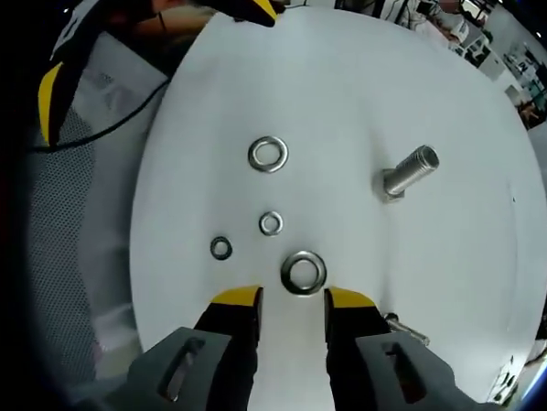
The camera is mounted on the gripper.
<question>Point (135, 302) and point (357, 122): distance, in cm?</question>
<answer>Roughly 28.9cm in a straight line.</answer>
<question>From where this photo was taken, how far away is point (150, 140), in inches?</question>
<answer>It's roughly 7.1in from the lens.</answer>
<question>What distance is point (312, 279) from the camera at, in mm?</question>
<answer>Estimated at 140mm.</answer>
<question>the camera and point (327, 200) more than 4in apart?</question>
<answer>yes</answer>
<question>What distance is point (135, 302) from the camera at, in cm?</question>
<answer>14.0cm or so.</answer>
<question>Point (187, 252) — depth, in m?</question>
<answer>It's 0.150m away.</answer>
